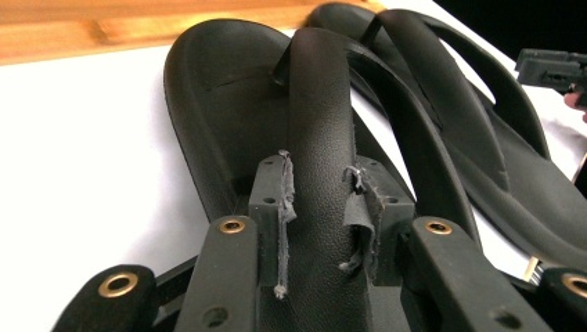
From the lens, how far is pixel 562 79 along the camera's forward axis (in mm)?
268

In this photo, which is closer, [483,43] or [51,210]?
[51,210]

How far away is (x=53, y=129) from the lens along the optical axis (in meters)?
0.148

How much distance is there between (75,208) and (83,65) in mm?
94

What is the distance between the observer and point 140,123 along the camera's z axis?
166 mm

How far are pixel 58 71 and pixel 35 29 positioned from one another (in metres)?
0.026

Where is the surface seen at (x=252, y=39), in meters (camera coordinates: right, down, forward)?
(-0.029, -0.089, 0.211)

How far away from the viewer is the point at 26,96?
0.153m

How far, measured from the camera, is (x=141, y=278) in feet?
0.189

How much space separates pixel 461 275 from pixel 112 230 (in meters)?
0.133

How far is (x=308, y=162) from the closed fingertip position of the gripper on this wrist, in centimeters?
1.4

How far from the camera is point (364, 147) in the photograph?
0.666 ft

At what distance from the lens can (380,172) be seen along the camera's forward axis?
9.9 cm

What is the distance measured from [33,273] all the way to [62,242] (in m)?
0.013

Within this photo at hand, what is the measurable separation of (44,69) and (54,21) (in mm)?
36

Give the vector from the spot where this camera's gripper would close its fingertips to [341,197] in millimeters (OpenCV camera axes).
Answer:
(6, 2, -17)

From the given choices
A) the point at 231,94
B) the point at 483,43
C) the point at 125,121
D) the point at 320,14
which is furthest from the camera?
the point at 483,43

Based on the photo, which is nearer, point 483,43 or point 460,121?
point 460,121

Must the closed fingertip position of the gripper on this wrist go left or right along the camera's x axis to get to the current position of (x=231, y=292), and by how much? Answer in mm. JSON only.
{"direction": "left", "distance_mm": 20}

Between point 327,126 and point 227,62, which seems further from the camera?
point 227,62

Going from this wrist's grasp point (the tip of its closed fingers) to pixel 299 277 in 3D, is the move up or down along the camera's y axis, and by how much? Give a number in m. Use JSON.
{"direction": "down", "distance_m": 0.024}

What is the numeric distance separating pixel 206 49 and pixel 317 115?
0.345 feet

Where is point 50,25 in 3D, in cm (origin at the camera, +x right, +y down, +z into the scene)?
(-14.0, -8.1, 17.2)

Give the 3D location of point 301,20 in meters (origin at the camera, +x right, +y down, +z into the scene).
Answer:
(0.007, -0.136, 0.279)

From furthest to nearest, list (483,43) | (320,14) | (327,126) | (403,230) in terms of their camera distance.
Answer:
(483,43), (320,14), (327,126), (403,230)

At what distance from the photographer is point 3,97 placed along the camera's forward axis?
14.9cm

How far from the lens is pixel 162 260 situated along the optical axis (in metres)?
0.130
